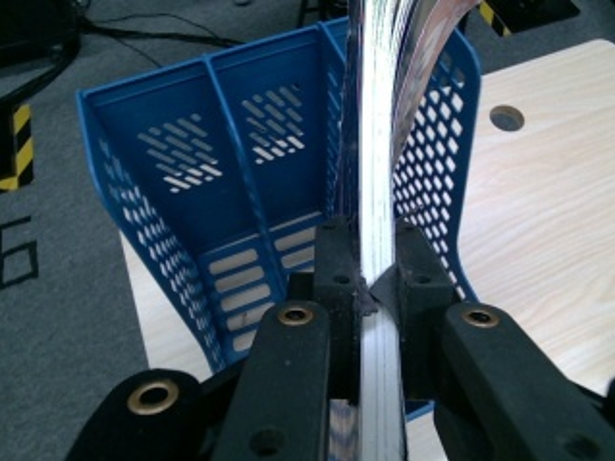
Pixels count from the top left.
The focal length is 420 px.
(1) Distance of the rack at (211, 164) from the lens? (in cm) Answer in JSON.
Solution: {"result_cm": 38.6}
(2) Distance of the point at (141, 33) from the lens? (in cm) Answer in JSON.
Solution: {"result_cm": 169.8}
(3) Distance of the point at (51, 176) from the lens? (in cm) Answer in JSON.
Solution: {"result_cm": 138.5}
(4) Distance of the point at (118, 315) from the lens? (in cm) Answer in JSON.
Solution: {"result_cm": 116.9}
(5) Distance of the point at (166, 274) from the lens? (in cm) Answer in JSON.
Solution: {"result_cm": 33.1}
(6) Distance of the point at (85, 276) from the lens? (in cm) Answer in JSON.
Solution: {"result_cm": 122.5}
